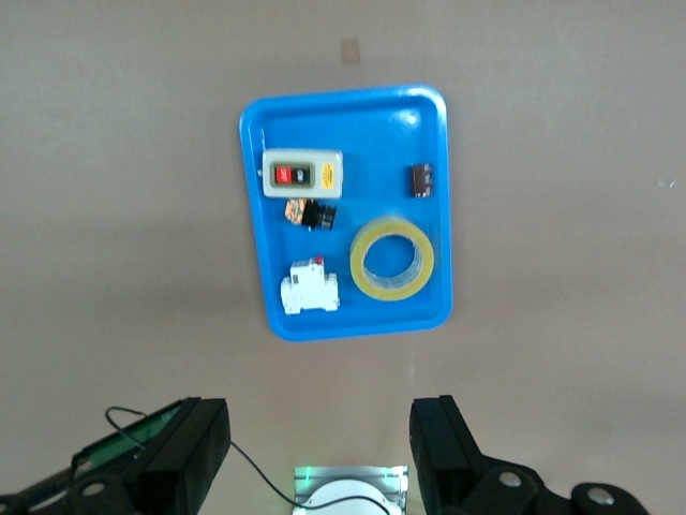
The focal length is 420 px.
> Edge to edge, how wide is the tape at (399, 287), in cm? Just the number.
11.1
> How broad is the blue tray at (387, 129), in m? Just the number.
0.265
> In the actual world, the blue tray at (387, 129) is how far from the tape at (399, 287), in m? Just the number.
0.215
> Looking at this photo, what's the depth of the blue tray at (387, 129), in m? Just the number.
0.557
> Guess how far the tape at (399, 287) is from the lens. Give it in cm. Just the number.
58.1
